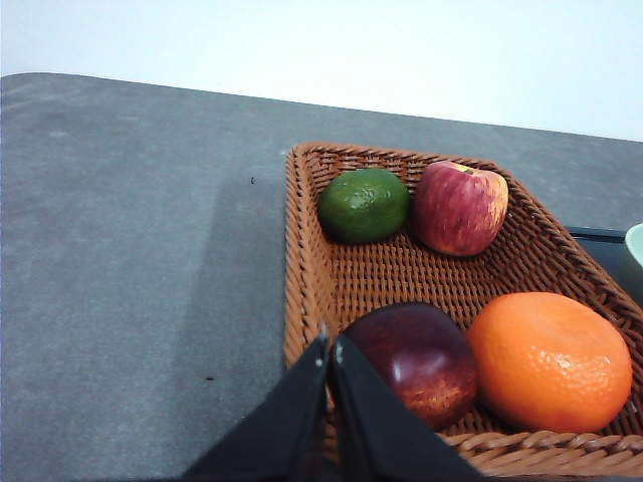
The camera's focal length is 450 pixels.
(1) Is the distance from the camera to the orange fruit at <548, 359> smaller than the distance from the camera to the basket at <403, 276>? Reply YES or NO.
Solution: YES.
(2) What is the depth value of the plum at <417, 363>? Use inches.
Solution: 7.6 inches.
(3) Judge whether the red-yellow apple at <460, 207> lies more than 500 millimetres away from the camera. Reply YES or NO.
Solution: NO.
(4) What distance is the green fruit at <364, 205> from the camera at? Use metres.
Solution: 0.335 metres.
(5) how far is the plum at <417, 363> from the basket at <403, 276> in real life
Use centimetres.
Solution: 15.0 centimetres.
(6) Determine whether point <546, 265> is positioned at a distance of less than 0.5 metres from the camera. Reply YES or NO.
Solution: YES.
